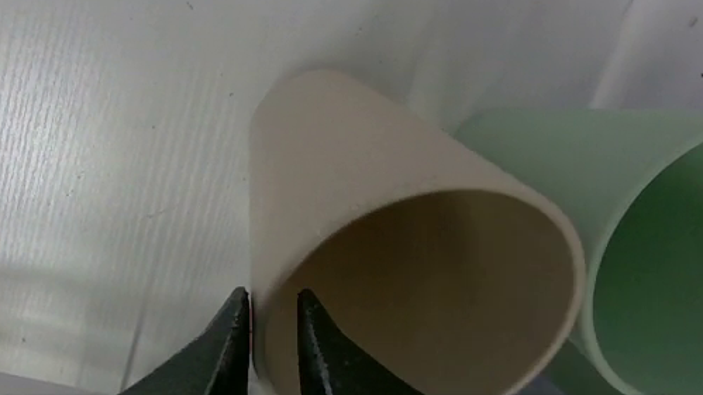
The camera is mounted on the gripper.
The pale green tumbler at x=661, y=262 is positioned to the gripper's right.
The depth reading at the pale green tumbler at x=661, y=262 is 20.3 centimetres.
